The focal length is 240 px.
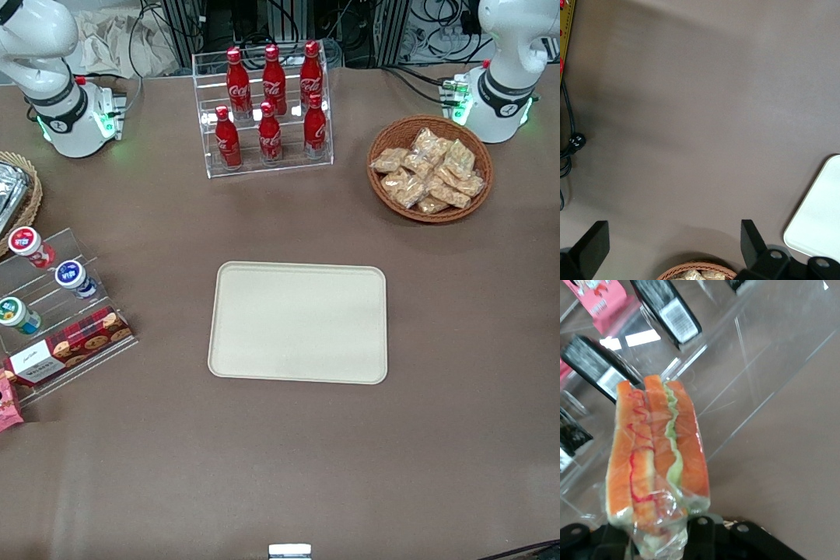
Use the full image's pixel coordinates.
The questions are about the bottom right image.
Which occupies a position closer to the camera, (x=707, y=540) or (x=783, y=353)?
(x=707, y=540)

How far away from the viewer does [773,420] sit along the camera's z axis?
1.213 ft

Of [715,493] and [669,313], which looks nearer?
[669,313]

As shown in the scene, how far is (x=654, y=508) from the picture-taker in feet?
0.345

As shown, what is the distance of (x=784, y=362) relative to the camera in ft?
1.171

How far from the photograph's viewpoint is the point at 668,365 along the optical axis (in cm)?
33.3

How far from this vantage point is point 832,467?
1.296ft

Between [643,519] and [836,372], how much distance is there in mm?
371

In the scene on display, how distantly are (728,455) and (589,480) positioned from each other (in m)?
0.214

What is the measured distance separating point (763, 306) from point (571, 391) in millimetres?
293

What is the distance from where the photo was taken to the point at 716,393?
35.2cm

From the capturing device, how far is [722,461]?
0.371 metres

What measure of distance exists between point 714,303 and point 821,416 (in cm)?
23.6

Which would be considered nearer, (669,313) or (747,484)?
(669,313)

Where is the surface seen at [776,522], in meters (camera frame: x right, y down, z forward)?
(0.127, 0.170, 0.400)

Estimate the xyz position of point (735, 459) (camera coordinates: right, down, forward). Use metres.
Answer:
(0.055, 0.062, 0.373)

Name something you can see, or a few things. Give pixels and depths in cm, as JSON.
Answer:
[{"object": "sandwich", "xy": [657, 463], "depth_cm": 11.7}]

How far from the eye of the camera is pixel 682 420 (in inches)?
5.77
